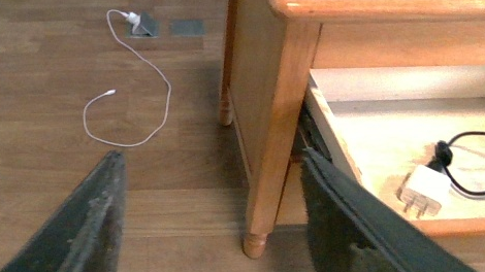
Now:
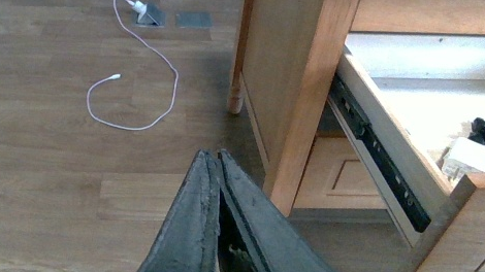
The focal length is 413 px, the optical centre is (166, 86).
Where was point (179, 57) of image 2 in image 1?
[172, 68]
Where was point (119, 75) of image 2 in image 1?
[114, 91]
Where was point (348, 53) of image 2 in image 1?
[313, 86]
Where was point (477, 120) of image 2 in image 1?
[440, 142]
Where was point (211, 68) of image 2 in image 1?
[203, 78]
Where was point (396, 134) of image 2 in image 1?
[350, 173]
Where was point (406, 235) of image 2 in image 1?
hidden
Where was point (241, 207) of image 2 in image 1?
on the gripper
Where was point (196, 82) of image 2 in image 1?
[189, 94]
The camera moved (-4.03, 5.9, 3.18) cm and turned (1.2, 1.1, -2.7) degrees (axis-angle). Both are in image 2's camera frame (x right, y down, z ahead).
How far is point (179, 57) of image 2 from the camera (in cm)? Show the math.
Match in image 1: (172, 68)
Lens distortion: small
Without the rotation = (172, 68) rotated by (-1.2, -1.1, 2.7) degrees = (165, 77)
Parallax in y = 77 - 57 = 20 px
Pixels from centre = 77 - 86 = -9 px
Depth = (focal length * move down - pixels from centre * move ahead) / parallax = (413 * 5.9 - (-9) * 3.18) / 20 = (2436.7 - (-28.62)) / 20 = 2465.32 / 20 = 123.3 cm
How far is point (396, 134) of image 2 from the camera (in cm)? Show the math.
Match in image 1: (350, 173)
Lens distortion: small
Without the rotation = (350, 173) rotated by (-1.2, -1.1, 2.7) degrees = (337, 190)
Parallax in x = 337 - 396 = -59 px
Pixels from centre = 337 - 166 = 171 px
Depth = (focal length * move right - pixels from centre * move ahead) / parallax = (413 * (-4.03) - 171 * 3.18) / (-59) = (-1664.39 - 543.78) / (-59) = -2208.17 / (-59) = 37.4 cm
